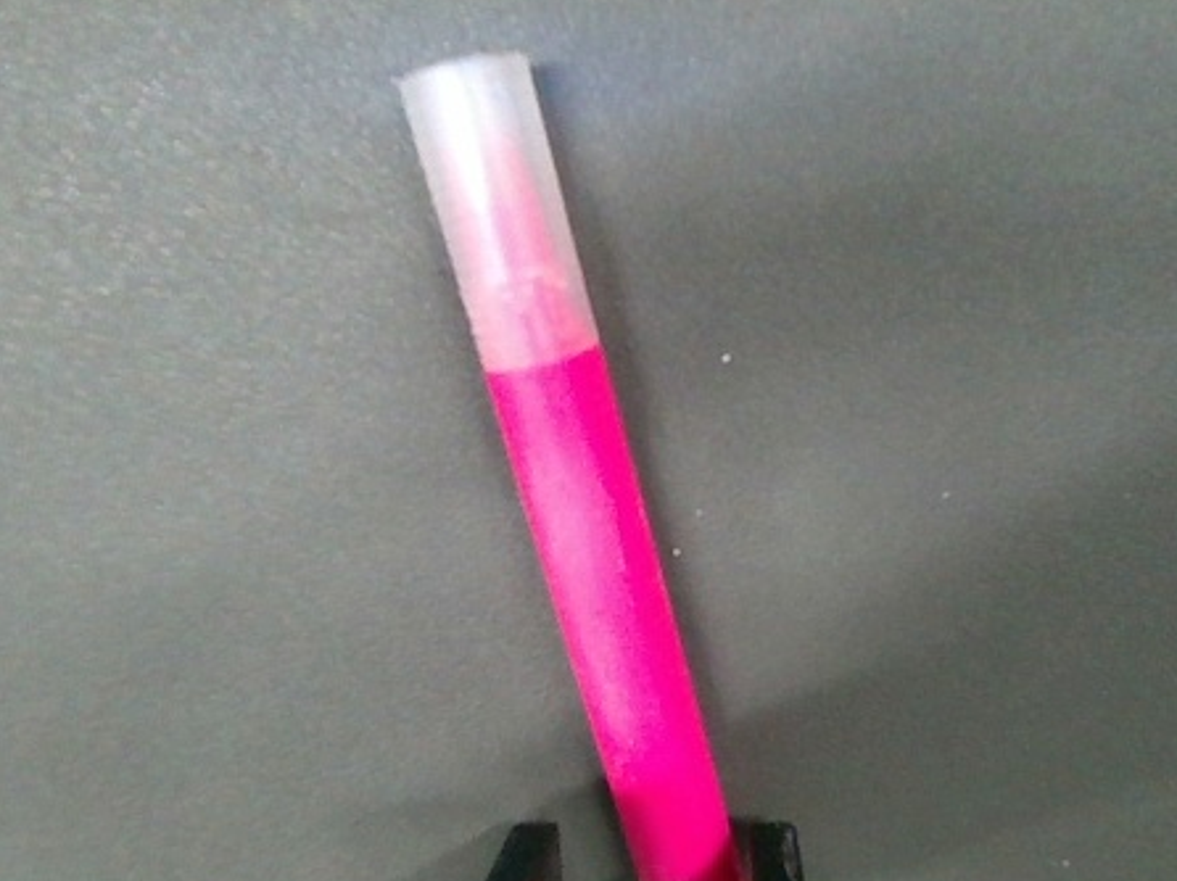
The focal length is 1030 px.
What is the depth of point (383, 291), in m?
0.13
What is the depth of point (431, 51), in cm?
12.6
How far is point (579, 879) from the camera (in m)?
0.17
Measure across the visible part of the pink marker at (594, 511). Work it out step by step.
True span ~ 1.5 cm
Edges: (531, 530), (641, 498)
Span in pixels = sqrt((641 - 531)**2 + (530 - 498)**2) = 115 px
